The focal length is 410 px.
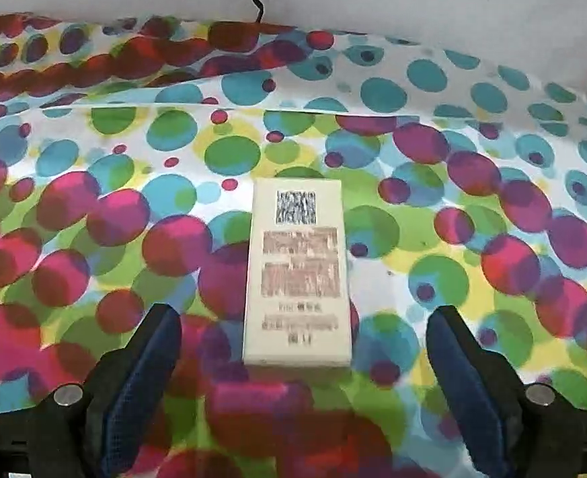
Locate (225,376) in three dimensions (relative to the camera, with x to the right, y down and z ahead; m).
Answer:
(-0.022, 0.044, 0.126)

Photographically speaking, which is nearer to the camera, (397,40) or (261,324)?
(261,324)

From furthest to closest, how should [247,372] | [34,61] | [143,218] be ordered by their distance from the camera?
[34,61] → [143,218] → [247,372]

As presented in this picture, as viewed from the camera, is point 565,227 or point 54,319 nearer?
point 54,319

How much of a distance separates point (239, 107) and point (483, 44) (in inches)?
6.29

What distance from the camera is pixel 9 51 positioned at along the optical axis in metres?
0.208

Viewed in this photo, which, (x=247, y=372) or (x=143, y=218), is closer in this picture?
(x=247, y=372)

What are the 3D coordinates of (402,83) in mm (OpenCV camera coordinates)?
(58, -83, 205)

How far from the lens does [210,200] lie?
162 millimetres

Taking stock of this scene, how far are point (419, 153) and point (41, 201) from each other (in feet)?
0.563

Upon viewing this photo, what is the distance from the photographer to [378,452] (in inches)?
4.50

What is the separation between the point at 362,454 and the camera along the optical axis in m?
0.114

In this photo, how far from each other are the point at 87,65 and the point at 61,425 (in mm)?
210

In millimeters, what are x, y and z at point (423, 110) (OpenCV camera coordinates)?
(67, -65, 198)

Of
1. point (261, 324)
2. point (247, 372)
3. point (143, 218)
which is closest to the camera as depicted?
point (261, 324)

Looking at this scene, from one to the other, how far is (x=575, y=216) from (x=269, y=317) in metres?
0.158

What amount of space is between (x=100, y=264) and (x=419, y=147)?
0.481ft

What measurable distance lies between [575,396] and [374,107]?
0.522 feet

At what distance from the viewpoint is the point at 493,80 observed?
0.219 metres

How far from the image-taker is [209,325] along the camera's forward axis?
0.135 metres

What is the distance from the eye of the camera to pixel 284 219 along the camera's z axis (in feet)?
0.404

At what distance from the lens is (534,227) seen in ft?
0.534

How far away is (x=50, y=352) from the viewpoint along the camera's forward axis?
0.406 feet
